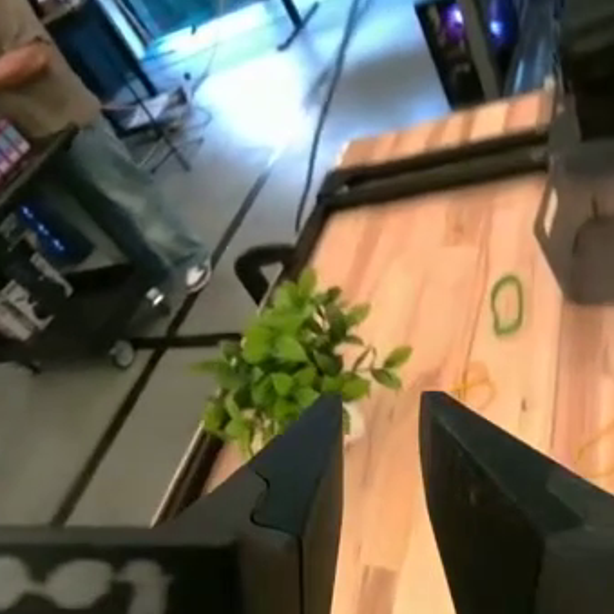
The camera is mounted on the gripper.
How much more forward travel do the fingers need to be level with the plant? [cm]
30.8
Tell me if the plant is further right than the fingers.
no
